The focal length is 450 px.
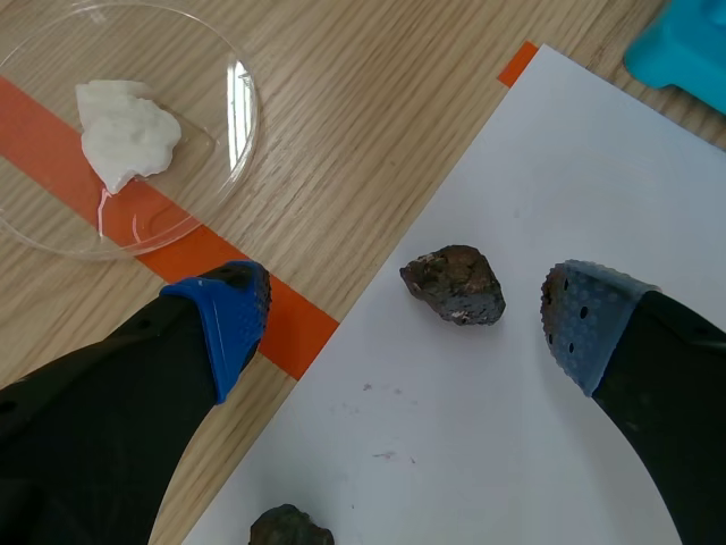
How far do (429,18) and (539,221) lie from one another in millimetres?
81

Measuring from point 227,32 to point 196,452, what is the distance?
0.135 m

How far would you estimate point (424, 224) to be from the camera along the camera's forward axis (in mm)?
136

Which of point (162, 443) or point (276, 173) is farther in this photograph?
point (276, 173)

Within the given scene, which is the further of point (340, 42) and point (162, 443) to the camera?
point (340, 42)

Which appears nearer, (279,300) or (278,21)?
(279,300)

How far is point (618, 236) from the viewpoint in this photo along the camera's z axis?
0.446 ft

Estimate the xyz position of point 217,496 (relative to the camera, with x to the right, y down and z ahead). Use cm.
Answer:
(-4.0, 5.7, 11.8)

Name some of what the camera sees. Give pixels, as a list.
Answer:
- clear dish [244, 125]

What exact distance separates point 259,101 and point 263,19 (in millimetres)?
32

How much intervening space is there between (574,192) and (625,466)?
0.265 ft

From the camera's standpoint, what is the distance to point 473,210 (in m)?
0.137

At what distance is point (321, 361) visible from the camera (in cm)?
12.6

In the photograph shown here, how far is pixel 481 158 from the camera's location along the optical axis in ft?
0.463

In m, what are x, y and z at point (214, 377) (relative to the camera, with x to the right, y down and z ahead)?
(-0.034, 0.021, 0.099)

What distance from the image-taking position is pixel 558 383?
12.6 centimetres

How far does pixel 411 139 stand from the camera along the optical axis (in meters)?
0.143

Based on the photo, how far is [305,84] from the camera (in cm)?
14.7
